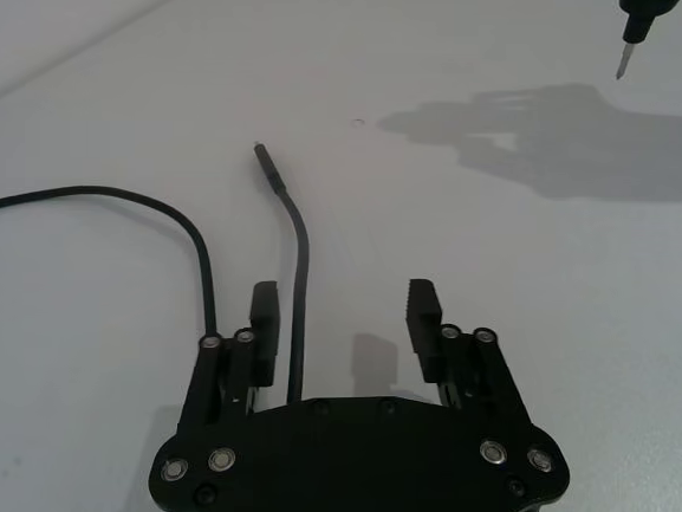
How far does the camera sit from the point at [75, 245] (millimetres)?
240
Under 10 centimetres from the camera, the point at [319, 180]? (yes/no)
no
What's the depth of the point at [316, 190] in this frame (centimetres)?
25.2
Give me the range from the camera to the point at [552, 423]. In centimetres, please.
16.5
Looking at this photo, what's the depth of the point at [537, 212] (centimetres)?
23.3
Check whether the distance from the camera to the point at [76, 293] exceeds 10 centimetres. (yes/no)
yes
